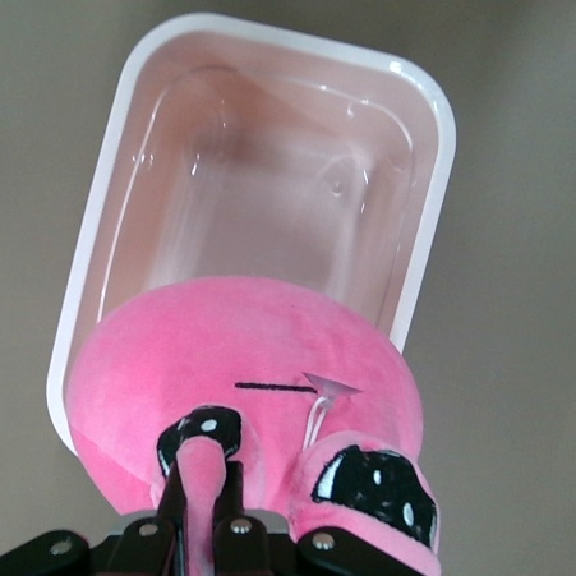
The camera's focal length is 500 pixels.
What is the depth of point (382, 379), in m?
0.22
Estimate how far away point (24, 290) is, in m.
0.50
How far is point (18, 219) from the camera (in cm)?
49.4
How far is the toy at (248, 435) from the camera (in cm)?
23.2
